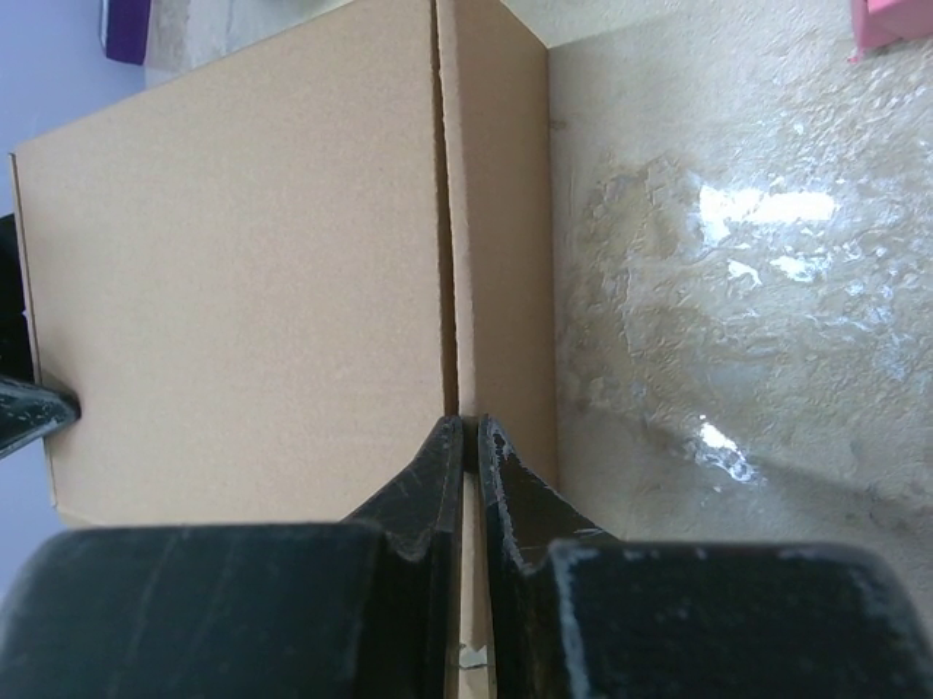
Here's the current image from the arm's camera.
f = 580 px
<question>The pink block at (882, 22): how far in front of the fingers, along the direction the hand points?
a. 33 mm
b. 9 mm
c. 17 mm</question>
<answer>a.</answer>
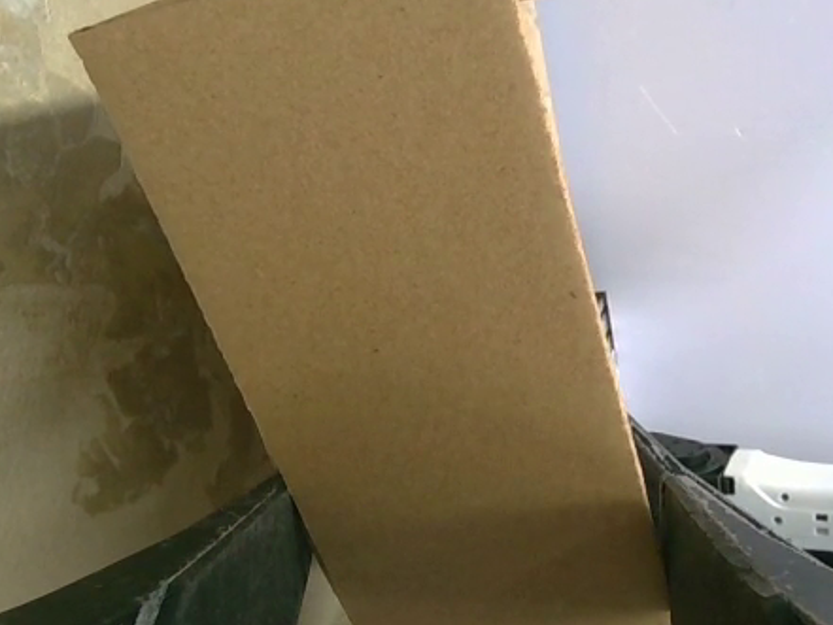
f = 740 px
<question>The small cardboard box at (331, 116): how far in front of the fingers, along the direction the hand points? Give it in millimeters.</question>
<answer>19 mm.</answer>
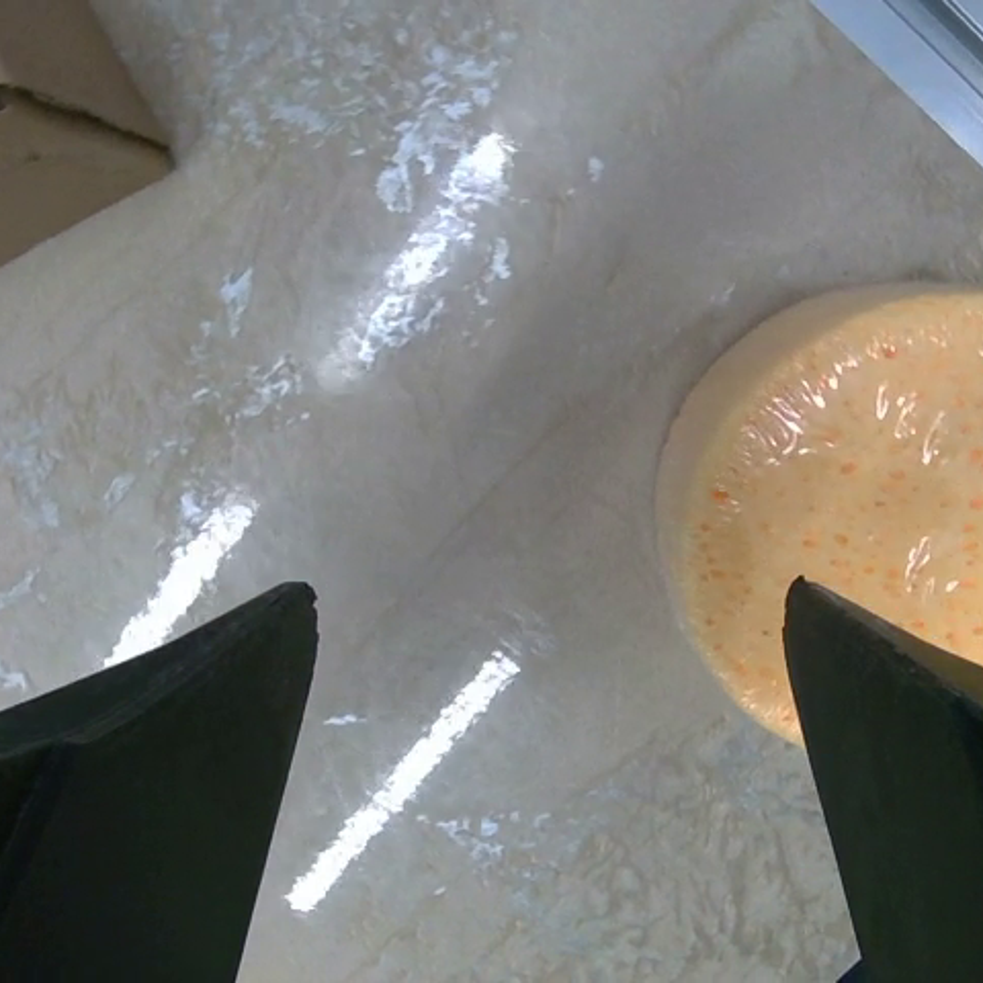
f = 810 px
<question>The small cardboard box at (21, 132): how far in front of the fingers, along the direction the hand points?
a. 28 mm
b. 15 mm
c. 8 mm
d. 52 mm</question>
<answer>d.</answer>
